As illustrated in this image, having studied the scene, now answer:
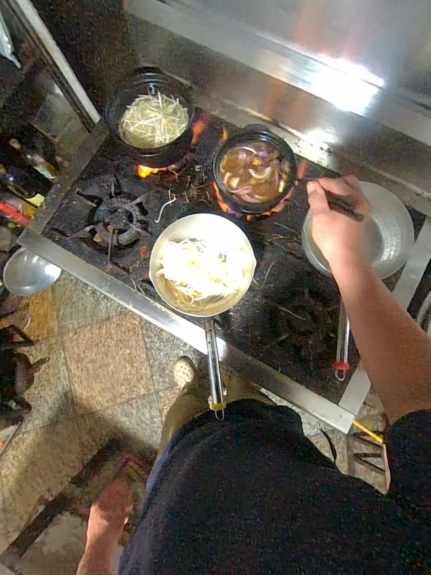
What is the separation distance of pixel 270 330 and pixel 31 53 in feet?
4.553

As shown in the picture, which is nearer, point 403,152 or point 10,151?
point 403,152

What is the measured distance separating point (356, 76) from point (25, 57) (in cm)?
121.1

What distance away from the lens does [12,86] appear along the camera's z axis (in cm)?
101.2

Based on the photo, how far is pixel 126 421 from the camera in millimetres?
1345

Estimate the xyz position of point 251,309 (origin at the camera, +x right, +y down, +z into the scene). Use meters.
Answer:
(0.094, 0.056, 0.658)

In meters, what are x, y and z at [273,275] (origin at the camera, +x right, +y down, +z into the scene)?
(0.152, -0.031, 0.667)

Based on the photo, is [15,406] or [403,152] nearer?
[403,152]

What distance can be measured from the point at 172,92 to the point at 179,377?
1.171 metres

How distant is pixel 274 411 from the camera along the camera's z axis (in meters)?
0.519

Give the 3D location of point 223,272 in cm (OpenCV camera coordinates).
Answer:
(1.9, -3.8, 62.7)

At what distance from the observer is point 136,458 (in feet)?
4.249

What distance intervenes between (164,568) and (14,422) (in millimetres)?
1373

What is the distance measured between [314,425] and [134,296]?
55.4 centimetres

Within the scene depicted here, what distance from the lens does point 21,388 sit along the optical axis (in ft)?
4.460

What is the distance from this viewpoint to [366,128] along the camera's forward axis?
657mm

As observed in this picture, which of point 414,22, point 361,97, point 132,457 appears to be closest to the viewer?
point 414,22

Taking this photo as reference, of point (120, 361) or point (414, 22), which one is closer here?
point (414, 22)

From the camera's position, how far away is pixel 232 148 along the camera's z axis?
0.639 meters

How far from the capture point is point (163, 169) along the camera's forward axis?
27.82 inches

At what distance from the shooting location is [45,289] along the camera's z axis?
4.614 ft

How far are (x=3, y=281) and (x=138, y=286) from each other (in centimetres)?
97.2

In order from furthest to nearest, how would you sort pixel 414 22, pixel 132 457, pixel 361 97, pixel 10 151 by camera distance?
pixel 132 457 > pixel 10 151 > pixel 361 97 > pixel 414 22
